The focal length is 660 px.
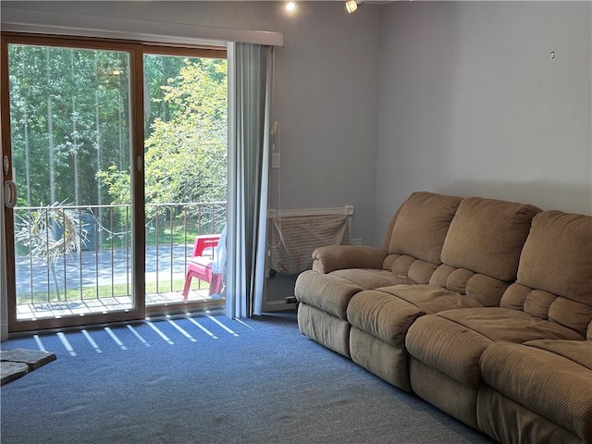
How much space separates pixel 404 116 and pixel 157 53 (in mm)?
1904

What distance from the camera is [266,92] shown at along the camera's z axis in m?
4.80

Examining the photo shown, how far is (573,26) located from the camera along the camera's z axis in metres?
3.63

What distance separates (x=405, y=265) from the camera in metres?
4.36

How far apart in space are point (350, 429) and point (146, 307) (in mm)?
2278

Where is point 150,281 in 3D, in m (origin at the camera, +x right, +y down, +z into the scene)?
(-1.14, 0.47, 5.12)

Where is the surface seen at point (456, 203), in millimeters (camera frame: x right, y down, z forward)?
(1016, -120, 4156)

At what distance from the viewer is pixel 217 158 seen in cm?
506

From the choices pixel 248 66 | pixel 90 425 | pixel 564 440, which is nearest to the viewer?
pixel 564 440

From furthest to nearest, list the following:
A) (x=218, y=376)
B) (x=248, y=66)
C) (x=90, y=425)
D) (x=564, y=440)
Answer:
(x=248, y=66) → (x=218, y=376) → (x=90, y=425) → (x=564, y=440)

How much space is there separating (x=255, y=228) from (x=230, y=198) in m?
0.30

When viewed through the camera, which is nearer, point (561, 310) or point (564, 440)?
point (564, 440)

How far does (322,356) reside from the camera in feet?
13.4

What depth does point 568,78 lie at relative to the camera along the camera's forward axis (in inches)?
145

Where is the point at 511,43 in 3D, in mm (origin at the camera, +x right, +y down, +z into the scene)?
(1334, -1105, 4055)

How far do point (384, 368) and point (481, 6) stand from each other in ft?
7.95

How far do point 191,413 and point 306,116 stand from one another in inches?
104

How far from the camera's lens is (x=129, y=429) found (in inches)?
119

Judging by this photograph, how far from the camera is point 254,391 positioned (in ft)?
11.5

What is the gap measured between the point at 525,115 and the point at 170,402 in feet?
8.67

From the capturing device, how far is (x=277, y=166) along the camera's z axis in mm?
5012

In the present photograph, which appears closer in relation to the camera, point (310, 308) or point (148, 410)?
point (148, 410)
